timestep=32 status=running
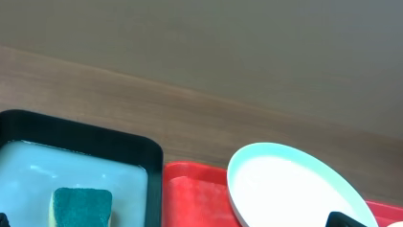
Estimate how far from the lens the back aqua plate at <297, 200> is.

413 mm

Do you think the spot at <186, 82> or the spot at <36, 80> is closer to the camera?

The spot at <36, 80>

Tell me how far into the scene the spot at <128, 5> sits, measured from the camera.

544 mm

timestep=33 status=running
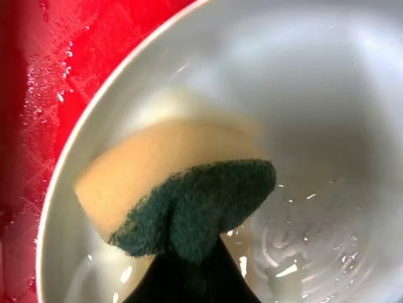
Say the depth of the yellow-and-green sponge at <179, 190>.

79 mm

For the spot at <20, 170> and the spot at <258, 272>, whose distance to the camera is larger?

The spot at <258, 272>

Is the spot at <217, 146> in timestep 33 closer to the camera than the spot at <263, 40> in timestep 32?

Yes

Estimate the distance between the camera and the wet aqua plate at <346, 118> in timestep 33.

102 mm

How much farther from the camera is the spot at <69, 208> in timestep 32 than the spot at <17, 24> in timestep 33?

181 mm

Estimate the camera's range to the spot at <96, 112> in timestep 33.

85 mm

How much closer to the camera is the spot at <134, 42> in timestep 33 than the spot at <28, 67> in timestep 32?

427 mm

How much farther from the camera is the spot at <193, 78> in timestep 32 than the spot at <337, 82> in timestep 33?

532 mm

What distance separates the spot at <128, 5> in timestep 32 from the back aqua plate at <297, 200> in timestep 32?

418 mm

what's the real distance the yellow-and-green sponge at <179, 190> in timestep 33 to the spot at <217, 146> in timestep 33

19 mm

